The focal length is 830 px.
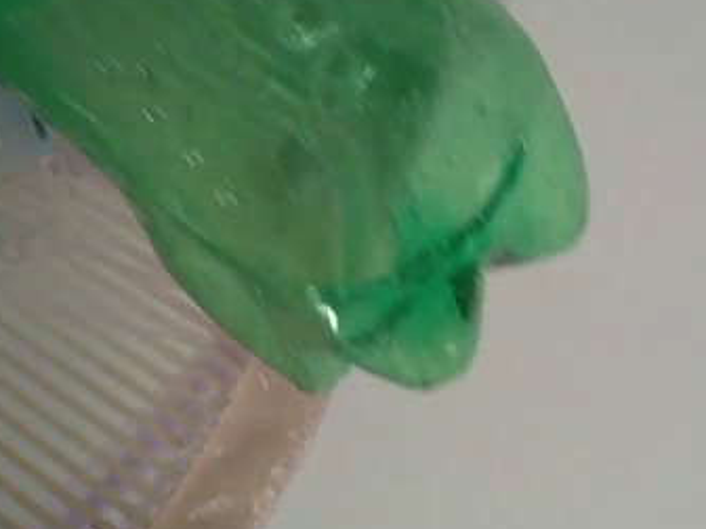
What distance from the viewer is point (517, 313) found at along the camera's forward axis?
1.472 feet

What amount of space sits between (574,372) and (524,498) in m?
0.095

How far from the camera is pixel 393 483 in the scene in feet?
1.755

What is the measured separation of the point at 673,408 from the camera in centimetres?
42.3

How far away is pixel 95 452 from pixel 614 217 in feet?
0.944

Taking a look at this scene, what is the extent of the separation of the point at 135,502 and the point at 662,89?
0.971 feet

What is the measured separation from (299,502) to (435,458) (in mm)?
124

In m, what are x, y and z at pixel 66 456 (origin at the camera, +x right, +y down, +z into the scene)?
(-0.066, 0.045, 0.200)

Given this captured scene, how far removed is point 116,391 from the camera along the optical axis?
7.89 inches

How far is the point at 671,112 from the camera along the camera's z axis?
0.375m

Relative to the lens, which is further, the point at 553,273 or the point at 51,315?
the point at 553,273

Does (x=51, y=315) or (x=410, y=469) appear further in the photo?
(x=410, y=469)

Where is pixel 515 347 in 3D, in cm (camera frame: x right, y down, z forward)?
(9.2, 4.7, 45.6)

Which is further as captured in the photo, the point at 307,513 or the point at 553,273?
the point at 307,513

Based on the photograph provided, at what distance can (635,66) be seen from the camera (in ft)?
1.234

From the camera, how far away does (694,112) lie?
370 millimetres

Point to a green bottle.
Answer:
(309, 82)

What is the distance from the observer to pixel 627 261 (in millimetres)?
409
